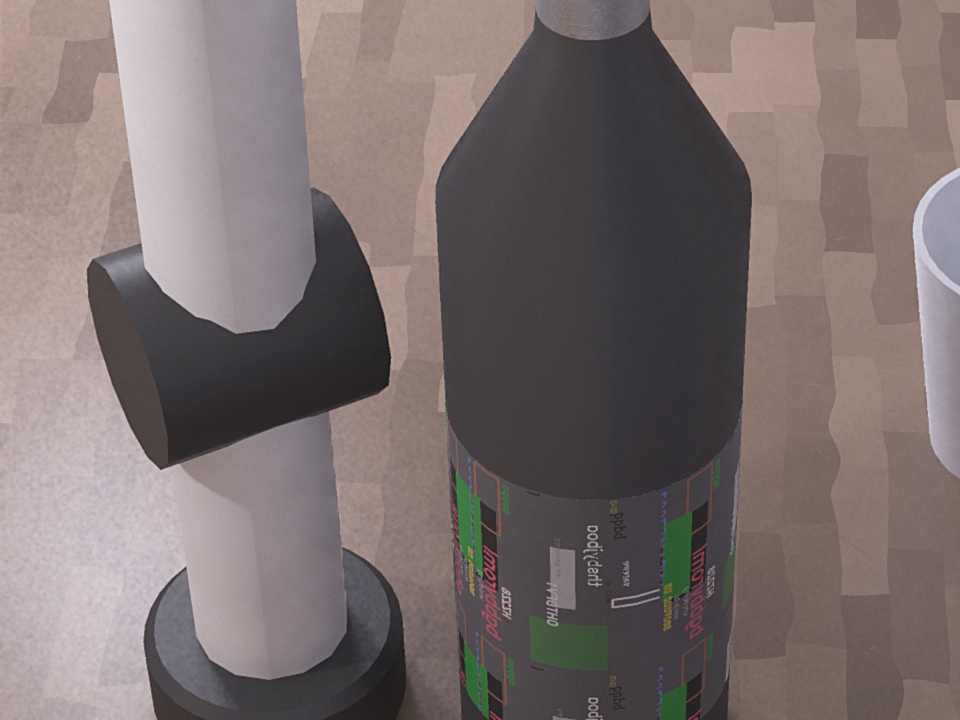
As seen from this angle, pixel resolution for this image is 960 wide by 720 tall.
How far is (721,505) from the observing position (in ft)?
2.736

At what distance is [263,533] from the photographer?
34.26 inches

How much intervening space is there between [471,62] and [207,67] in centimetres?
47.9

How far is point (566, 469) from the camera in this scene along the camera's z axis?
2.613ft

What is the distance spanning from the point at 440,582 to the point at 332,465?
0.404ft

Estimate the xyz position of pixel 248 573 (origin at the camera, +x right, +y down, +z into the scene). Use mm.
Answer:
(-72, 67, 882)

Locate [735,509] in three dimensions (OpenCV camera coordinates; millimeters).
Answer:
(77, 45, 852)

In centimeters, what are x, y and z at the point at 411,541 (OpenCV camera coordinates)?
(-2.4, 6.5, 100.7)

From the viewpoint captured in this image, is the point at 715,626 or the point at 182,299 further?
the point at 715,626

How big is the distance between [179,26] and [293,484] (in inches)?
7.04

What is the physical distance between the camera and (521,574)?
2.734 ft

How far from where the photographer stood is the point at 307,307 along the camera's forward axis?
2.686 feet

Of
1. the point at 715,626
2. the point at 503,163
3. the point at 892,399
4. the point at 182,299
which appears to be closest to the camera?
the point at 503,163

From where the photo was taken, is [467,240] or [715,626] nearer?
[467,240]

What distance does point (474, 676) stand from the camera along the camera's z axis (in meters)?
0.889

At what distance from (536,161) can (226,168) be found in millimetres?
87

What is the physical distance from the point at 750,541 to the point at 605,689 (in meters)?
0.159

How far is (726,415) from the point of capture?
810mm

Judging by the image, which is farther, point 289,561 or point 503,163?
point 289,561

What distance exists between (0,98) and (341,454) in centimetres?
27.0

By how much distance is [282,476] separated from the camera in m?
0.856

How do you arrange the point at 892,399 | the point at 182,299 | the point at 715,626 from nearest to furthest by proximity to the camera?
the point at 182,299, the point at 715,626, the point at 892,399

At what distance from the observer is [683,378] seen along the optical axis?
0.781 metres
